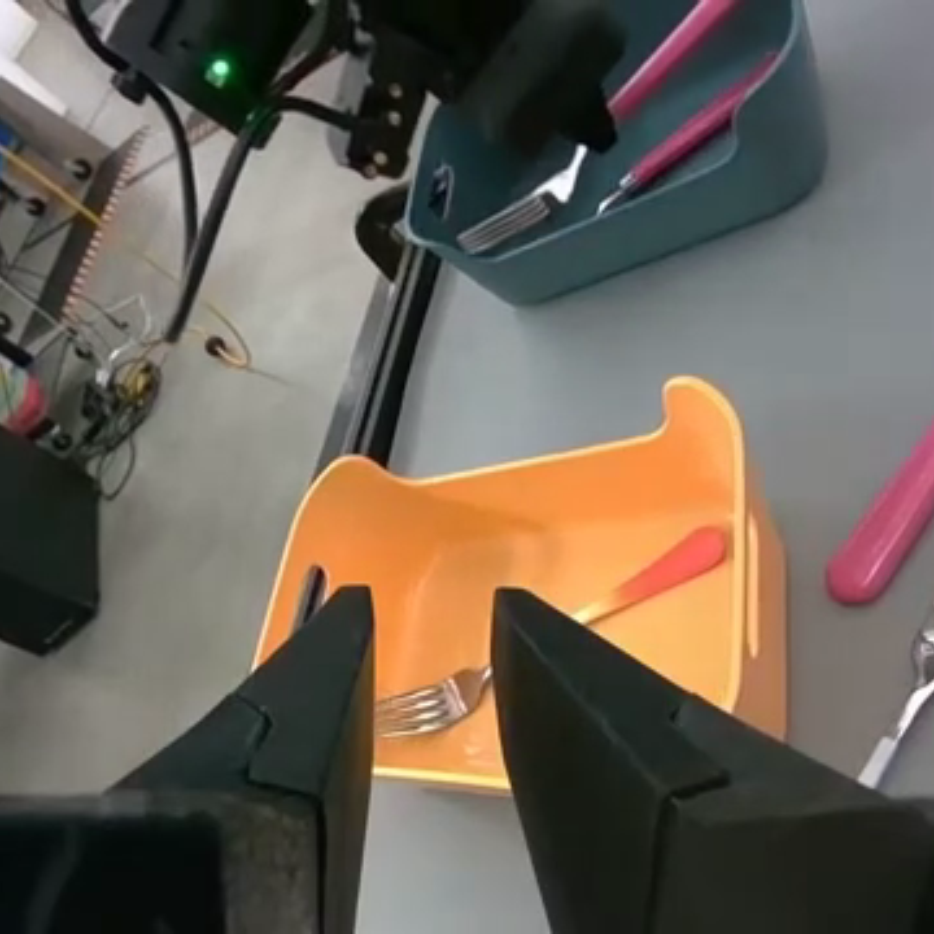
Is the orange-handled fork at pixel <670, 566> on the left or right of the gripper as seen in the photo?
Answer: right
Does the rounded orange plastic bin at pixel <701, 468> lie left or right of the jaws?
Answer: right
Going 10 cm along the direction the fingers point: short of the rounded orange plastic bin at pixel <701, 468> still? Return a boolean.
Answer: true
Estimate how much forward motion is left before the fingertips draw even with the orange-handled fork at pixel <670, 566>. [cm]
Answer: 20.9 cm
